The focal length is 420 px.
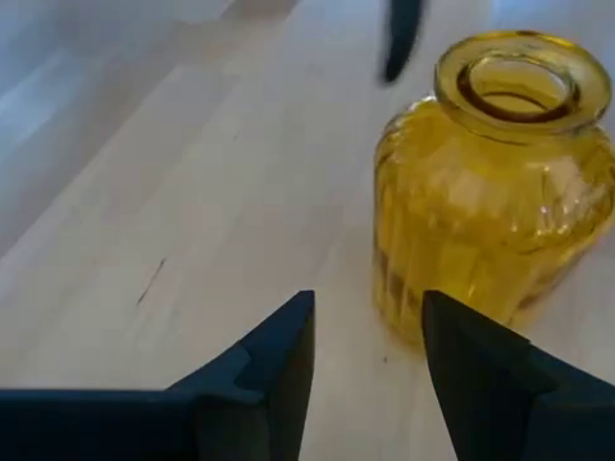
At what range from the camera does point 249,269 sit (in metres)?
0.18

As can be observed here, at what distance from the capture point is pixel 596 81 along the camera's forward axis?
88 mm

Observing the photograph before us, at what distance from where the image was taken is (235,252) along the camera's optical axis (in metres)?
0.19

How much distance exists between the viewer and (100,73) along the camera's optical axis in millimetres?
275

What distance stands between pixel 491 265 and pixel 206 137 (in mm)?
176

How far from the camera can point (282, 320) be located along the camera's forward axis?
0.08 m

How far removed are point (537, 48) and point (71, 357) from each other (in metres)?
0.19

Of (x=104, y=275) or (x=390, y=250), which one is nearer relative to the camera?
(x=390, y=250)

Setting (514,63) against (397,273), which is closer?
(514,63)

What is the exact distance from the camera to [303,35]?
0.28 meters

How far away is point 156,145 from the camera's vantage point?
231 mm

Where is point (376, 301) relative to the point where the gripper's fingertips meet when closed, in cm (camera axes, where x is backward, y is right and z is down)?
(-5.5, 1.1, 0.8)

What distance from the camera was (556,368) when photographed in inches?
2.50

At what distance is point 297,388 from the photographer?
78mm

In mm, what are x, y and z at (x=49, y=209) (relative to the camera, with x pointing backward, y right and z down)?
(-211, -128, -10)

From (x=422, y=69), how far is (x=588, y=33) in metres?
0.11

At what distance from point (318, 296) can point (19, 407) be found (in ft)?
0.45

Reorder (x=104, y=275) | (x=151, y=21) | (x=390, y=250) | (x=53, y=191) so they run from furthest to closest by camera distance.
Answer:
1. (x=151, y=21)
2. (x=53, y=191)
3. (x=104, y=275)
4. (x=390, y=250)

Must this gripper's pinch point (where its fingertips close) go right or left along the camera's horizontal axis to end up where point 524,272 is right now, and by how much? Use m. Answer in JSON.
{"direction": "right", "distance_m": 0.037}

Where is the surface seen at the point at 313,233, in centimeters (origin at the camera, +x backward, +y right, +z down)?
(-18.7, 0.3, 0.1)

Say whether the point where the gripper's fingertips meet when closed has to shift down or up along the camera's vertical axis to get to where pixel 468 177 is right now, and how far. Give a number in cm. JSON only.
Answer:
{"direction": "up", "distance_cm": 3.2}

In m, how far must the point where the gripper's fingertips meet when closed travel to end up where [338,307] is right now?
0.06

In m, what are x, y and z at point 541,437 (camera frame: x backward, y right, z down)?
(-0.055, 0.032, 0.029)

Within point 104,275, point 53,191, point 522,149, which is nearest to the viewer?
point 522,149

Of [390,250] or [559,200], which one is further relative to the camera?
[390,250]

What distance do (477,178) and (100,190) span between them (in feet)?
0.62

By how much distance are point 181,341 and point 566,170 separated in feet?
0.47
